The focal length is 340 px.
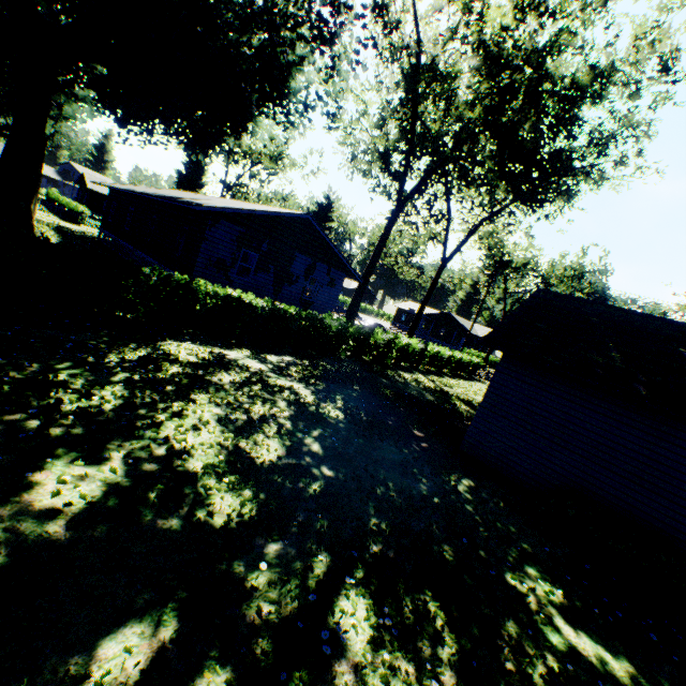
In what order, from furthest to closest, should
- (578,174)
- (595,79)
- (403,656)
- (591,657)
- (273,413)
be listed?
(578,174) > (595,79) > (273,413) > (591,657) > (403,656)

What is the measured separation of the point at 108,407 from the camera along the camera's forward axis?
19.4 ft

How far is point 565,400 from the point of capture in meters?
9.00

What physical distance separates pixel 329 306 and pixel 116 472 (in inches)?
794

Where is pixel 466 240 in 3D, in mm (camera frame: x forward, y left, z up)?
(25906, -9351, 7731)

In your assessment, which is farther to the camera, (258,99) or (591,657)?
(258,99)

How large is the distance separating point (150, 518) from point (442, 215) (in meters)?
23.4

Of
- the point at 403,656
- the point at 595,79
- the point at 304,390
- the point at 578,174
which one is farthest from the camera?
the point at 578,174

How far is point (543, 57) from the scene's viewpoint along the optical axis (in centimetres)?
1434

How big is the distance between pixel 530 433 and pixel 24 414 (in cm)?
1084

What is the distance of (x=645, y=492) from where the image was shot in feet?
25.5

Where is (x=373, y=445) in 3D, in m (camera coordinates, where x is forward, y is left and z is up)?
(8.51, -0.76, -2.54)

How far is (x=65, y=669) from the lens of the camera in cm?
251

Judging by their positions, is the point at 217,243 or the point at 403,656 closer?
the point at 403,656

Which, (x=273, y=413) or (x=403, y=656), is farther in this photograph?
(x=273, y=413)

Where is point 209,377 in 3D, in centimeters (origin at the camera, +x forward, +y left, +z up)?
(887, 345, -90)

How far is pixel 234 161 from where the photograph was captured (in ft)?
147

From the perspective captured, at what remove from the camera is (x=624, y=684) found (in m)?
4.22

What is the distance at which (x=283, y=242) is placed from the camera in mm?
19766

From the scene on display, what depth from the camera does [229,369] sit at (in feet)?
32.7

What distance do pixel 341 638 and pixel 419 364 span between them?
23.1m

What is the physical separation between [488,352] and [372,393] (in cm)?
4191

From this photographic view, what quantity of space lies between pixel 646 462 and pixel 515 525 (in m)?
3.60
